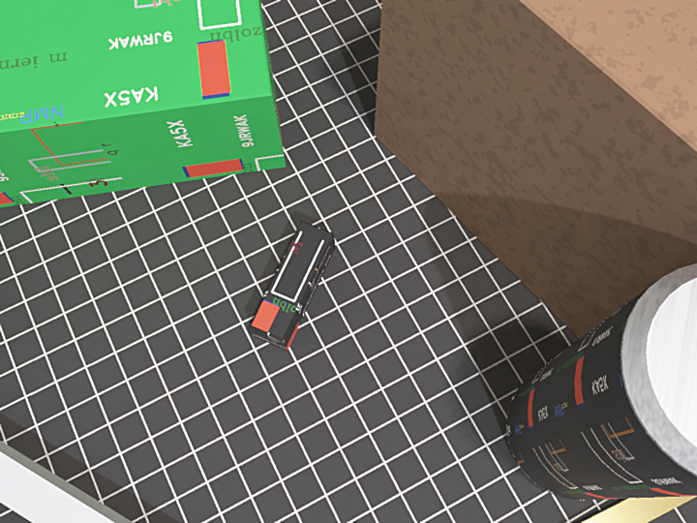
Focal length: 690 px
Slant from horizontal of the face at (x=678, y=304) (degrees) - 0 deg
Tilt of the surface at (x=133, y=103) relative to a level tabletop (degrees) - 0 deg
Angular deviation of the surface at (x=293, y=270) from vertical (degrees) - 90 deg
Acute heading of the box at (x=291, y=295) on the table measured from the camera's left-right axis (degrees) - 67 deg
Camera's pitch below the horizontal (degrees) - 70 deg
